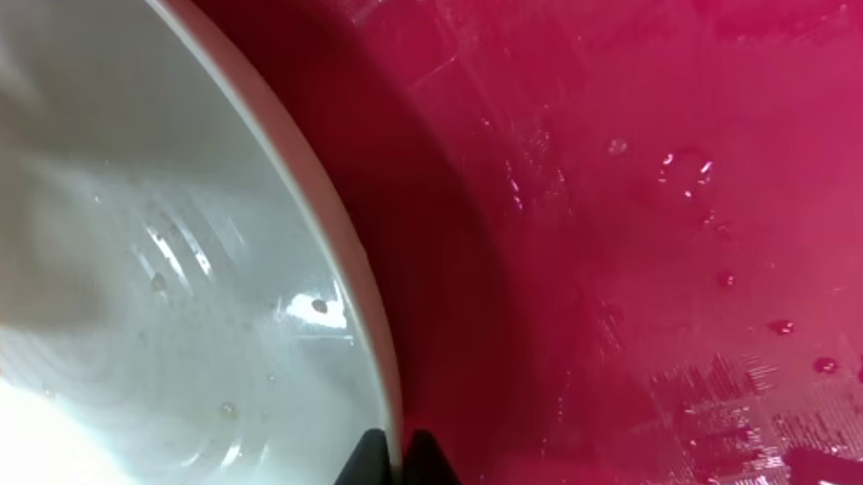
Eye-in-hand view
gripper advance to level with the white plate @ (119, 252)	0.031 m
gripper-frame up/down to the white plate	Up: 0.023 m
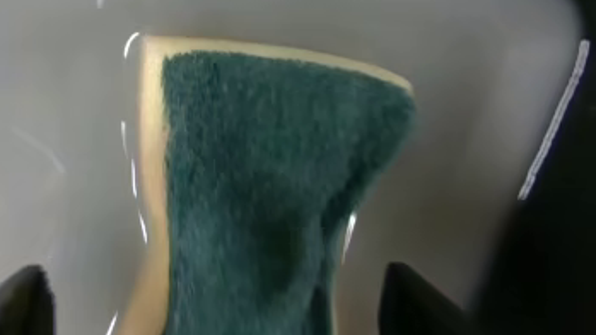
gripper advance to level with the green sponge	0.021 m
gripper-frame up/down to the green sponge	Up: 0.021 m
